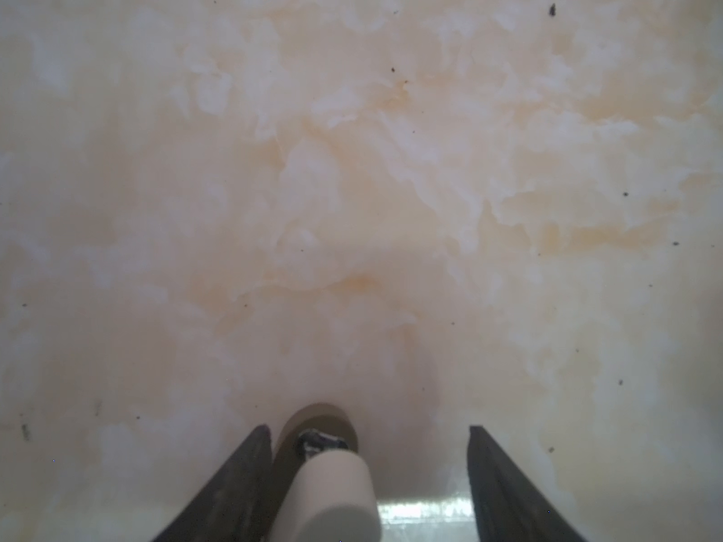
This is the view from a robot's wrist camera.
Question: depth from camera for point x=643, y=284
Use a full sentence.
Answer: The depth of point x=643, y=284 is 118 millimetres.

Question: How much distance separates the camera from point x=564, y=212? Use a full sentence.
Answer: Point x=564, y=212 appears at a camera distance of 120 millimetres.

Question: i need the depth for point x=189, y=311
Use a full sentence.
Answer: Point x=189, y=311 appears at a camera distance of 116 millimetres.

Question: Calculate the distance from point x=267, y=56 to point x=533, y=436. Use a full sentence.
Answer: Measured in 3D, the distance from point x=267, y=56 to point x=533, y=436 is 175 millimetres.

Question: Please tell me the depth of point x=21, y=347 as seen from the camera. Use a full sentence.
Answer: From where the picture was taken, point x=21, y=347 is about 114 millimetres away.

